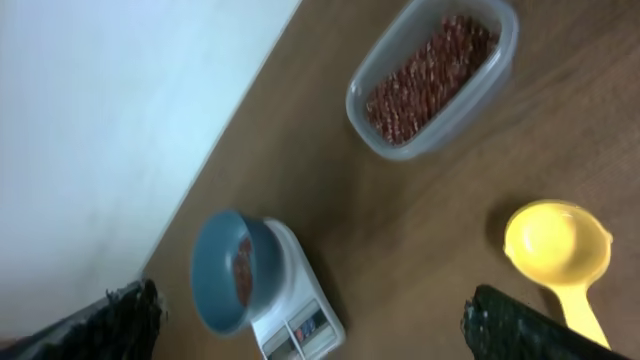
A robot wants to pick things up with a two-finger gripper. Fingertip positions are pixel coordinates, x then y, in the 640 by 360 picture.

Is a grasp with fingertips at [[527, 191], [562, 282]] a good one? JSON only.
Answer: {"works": false, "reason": "finger_hits_object"}

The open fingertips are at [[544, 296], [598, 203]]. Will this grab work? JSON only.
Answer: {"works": true}

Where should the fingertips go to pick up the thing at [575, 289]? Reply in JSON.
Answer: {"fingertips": [[498, 253], [631, 279]]}

